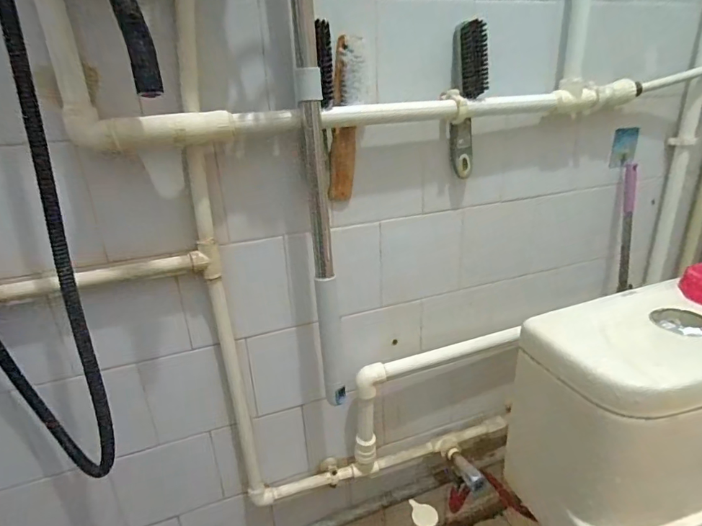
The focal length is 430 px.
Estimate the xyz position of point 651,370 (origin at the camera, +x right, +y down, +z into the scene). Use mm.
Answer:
(333, 120, 475)

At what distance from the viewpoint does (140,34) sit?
375 mm

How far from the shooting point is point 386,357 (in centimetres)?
74.7

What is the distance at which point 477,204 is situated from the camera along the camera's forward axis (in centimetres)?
71.5

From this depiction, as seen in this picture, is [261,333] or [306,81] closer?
[306,81]

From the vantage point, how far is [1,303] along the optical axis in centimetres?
49.3

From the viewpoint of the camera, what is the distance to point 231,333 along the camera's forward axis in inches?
24.10

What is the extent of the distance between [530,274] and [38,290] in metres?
0.767

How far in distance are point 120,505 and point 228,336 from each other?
0.331m

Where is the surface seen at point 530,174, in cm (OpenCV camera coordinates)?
(30.8, -15.3, 73.6)

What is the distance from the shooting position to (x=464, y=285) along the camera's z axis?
761 millimetres

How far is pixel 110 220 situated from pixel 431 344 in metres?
0.544

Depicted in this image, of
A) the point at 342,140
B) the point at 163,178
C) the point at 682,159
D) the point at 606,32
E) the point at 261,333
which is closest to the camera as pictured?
the point at 163,178

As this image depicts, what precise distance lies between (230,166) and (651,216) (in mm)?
838

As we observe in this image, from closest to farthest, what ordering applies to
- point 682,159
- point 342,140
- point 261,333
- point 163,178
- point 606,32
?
point 163,178 < point 342,140 < point 261,333 < point 606,32 < point 682,159

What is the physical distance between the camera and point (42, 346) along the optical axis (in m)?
0.546

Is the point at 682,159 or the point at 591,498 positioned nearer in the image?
the point at 591,498

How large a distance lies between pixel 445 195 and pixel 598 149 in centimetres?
32.6

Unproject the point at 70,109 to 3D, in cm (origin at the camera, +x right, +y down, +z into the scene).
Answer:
(-29.2, -15.9, 44.5)

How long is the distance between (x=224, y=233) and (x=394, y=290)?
0.959ft

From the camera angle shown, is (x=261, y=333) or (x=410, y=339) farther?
(x=410, y=339)

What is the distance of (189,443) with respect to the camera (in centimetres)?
67.8

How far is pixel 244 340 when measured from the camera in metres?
0.644
